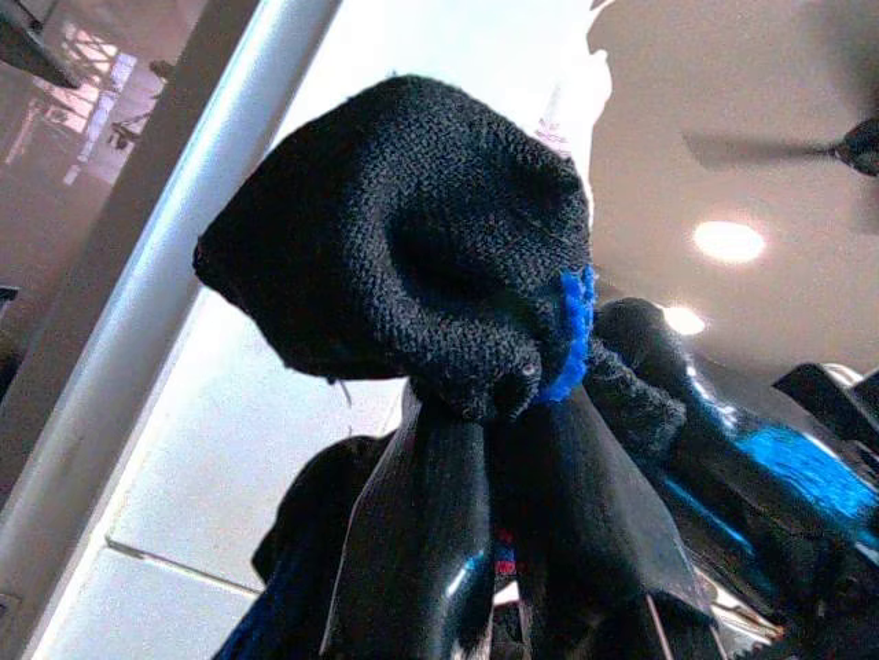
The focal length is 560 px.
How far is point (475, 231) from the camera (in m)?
0.066
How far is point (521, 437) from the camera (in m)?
0.072
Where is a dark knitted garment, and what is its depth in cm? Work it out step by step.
Location: (401, 241)
Edges: (240, 189), (559, 281)
Apparent size = √((559 − 240)² + (281 − 189)²) = 332 px
Actual size ≈ 4.3 cm
Depth = focal length × actual size ÷ apparent size = 560 × 4.3 ÷ 332 = 7.3 cm
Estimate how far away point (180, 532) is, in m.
0.329
